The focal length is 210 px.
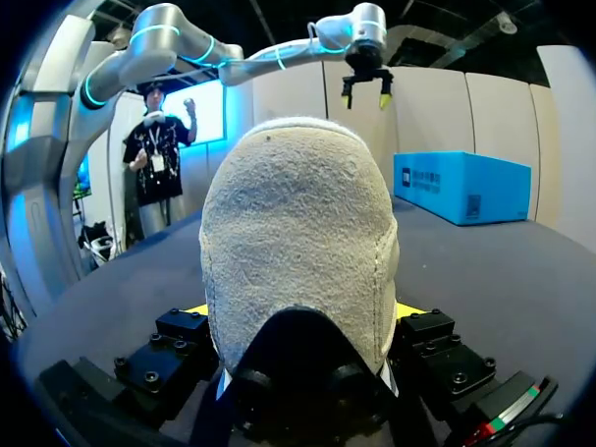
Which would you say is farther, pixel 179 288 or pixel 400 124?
pixel 400 124

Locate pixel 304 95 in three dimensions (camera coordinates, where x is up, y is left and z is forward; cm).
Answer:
(106.7, -4.8, 149.1)

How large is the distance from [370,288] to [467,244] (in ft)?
0.93

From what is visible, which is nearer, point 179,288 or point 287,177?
point 287,177

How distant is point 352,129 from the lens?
1521mm

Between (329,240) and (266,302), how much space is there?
0.093ft

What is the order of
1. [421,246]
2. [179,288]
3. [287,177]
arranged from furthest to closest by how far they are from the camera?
[421,246]
[179,288]
[287,177]

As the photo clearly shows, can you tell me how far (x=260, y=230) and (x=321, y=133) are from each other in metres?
0.04

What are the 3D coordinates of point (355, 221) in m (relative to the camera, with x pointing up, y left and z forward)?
(0.001, -0.019, 0.066)

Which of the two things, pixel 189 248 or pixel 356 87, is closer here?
pixel 189 248

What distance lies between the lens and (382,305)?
6.5 centimetres

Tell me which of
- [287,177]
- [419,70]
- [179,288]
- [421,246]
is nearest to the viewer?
[287,177]

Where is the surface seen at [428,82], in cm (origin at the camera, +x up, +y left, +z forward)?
(135.6, -122.3, 132.2)

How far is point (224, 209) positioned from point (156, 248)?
33.2cm

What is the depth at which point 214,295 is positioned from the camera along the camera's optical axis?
0.07 meters

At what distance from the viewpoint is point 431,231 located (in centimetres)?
29.6

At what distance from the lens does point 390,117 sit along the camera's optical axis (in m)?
1.58

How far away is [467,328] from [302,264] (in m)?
0.14

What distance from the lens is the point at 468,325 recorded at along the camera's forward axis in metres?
0.10

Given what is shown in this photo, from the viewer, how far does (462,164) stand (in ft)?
0.90

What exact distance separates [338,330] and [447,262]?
21.7 centimetres

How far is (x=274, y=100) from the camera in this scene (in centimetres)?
163.0

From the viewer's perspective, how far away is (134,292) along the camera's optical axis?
0.17 m
